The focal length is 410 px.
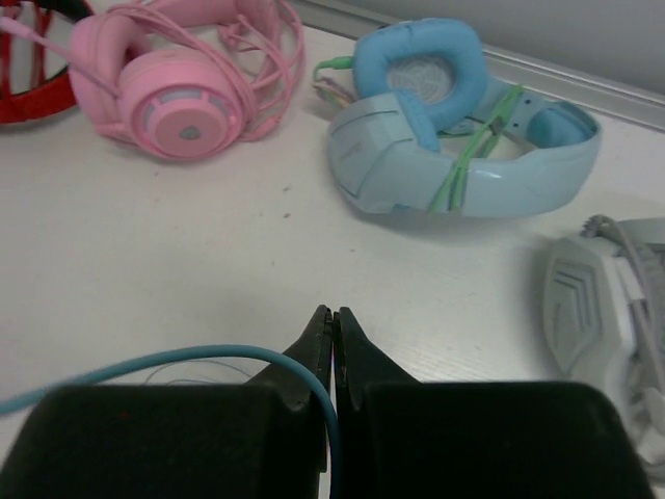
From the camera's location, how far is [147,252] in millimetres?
381

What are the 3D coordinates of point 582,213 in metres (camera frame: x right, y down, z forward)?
(0.223, -0.035, 0.369)

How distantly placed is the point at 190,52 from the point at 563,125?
30.4 cm

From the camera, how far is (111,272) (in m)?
0.378

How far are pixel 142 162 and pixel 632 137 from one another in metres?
0.481

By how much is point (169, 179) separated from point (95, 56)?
0.390 feet

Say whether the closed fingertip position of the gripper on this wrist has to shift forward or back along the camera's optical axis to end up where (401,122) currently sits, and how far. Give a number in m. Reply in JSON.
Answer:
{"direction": "forward", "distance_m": 0.139}

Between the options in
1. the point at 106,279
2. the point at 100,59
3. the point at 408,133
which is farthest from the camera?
the point at 106,279

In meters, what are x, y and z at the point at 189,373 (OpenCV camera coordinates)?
(-0.127, 0.104, 0.349)

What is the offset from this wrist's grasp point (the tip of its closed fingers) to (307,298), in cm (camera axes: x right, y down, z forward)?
(-2.5, 1.8, 21.3)

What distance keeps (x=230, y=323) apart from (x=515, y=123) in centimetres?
31.6

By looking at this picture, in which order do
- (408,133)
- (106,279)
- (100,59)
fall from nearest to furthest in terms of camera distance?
(408,133)
(100,59)
(106,279)

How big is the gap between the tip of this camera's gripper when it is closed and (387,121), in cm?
18.5

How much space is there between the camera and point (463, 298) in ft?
1.161

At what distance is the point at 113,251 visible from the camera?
383 mm

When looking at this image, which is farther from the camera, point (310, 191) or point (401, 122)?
point (310, 191)

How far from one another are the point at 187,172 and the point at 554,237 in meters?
0.350

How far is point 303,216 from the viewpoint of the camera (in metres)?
0.382

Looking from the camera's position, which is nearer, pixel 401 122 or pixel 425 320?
pixel 401 122

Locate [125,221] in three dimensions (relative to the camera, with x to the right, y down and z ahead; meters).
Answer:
(-0.204, -0.029, 0.391)

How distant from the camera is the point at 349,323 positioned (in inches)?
4.79

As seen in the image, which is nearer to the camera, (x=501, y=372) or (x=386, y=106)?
(x=386, y=106)

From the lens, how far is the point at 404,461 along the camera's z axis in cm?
3.0

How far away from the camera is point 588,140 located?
0.885 feet

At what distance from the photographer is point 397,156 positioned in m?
0.280

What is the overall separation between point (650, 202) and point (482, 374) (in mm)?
224

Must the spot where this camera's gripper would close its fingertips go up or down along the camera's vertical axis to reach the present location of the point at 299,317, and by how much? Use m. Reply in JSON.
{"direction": "down", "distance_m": 0.034}
